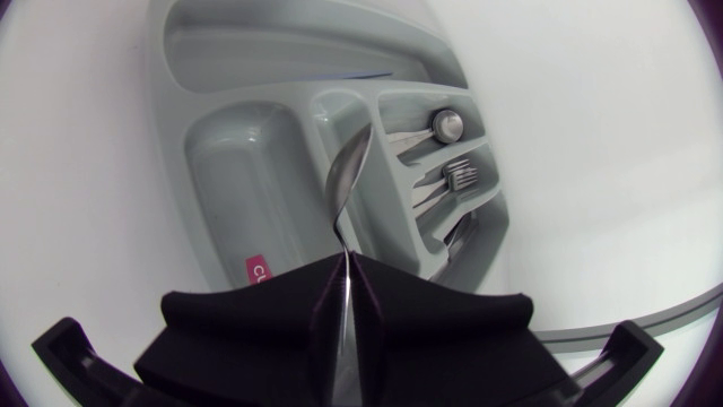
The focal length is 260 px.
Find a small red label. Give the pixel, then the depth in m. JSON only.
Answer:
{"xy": [261, 273], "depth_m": 0.130}

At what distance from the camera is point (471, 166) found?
1.072 feet

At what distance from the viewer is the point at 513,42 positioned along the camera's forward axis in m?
0.421

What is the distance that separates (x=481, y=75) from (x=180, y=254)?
63.7 cm

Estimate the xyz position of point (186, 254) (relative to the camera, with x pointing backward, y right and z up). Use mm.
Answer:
(-107, -82, -32)

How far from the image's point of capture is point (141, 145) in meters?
0.097

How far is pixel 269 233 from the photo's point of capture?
13.8 cm

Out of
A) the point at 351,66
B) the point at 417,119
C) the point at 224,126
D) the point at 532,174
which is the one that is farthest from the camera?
the point at 532,174

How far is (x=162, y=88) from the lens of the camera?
0.080 metres

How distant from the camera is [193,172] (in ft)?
0.369

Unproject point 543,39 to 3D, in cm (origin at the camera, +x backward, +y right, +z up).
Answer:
(-36.9, 42.3, 33.3)

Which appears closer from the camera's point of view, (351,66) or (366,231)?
(366,231)

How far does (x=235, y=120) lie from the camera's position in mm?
112

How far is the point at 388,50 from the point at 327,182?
225 mm

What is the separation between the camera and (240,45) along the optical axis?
0.471 feet

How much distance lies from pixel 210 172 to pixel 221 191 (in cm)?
1.2

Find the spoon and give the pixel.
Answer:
(350, 169)

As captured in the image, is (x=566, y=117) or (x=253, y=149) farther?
(x=566, y=117)

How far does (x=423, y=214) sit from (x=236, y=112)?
7.67 inches
